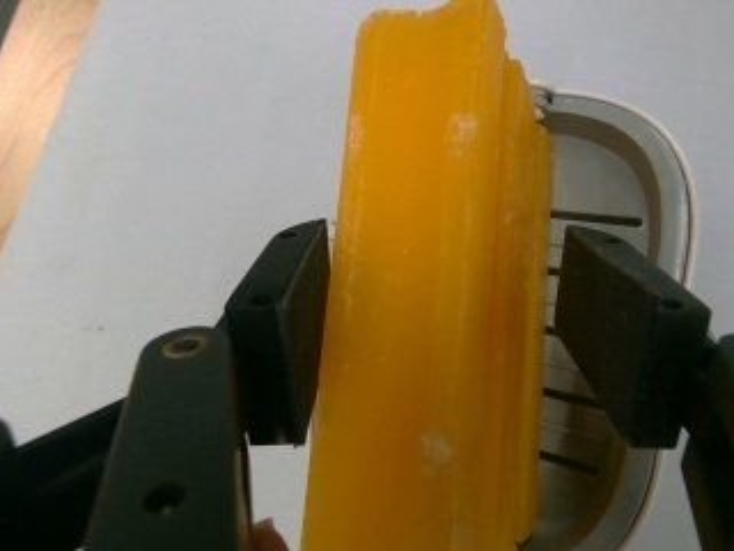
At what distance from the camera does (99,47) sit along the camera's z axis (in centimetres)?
22.6

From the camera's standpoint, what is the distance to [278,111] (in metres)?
0.204

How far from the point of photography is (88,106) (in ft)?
0.728

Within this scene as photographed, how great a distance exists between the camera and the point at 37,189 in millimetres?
221

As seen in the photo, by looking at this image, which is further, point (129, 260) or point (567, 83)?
point (129, 260)

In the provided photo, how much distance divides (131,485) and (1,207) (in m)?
0.243

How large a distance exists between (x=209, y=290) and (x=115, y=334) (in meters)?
0.042

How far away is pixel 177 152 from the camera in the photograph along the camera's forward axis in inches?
8.26

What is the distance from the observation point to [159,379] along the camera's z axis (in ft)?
0.232

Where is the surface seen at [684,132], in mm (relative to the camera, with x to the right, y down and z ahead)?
(113, -51, 167)

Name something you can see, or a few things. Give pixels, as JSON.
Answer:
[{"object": "white soap dish", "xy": [659, 207]}, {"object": "orange soap bar", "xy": [432, 285]}]

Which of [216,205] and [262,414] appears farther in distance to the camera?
[216,205]

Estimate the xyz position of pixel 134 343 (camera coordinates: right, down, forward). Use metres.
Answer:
(-0.089, 0.026, 0.201)

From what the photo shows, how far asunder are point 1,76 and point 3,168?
4.7 cm

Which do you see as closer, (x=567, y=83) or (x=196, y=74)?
(x=567, y=83)

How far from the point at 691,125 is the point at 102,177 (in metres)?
0.230

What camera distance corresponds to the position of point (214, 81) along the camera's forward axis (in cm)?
21.2

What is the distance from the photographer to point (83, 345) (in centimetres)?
20.5
